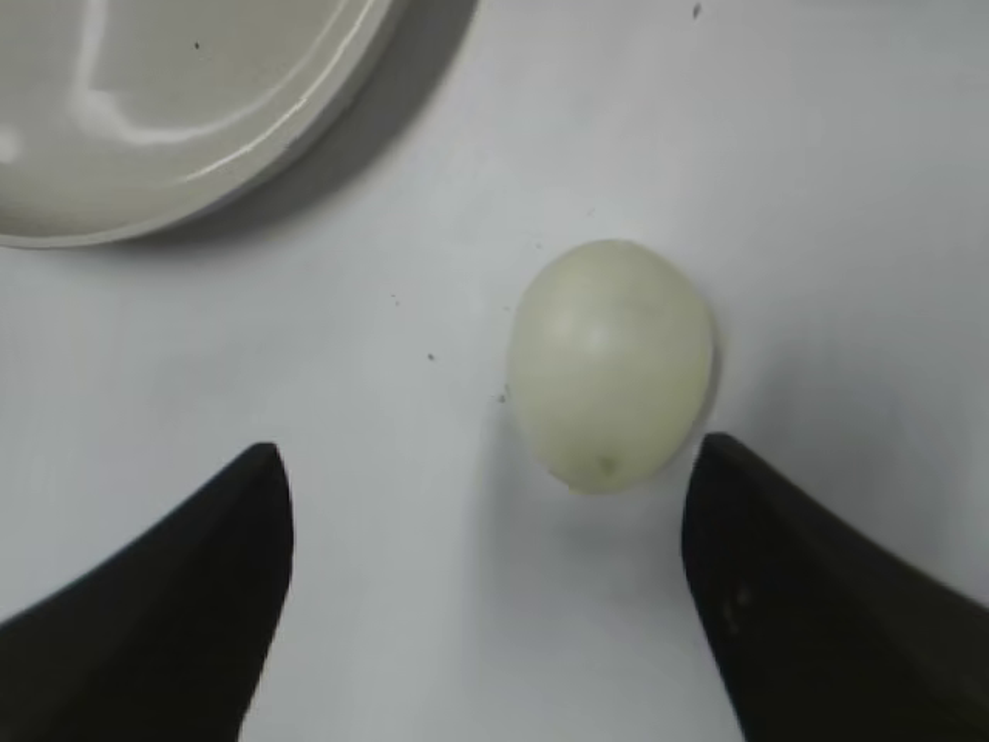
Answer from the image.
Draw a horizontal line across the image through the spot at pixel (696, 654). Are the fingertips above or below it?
above
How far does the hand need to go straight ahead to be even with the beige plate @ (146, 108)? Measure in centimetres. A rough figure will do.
~12 cm
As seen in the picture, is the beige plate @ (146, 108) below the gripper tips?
no
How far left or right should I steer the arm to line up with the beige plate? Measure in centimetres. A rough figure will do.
left 9 cm
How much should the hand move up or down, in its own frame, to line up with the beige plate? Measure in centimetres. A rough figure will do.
up 5 cm
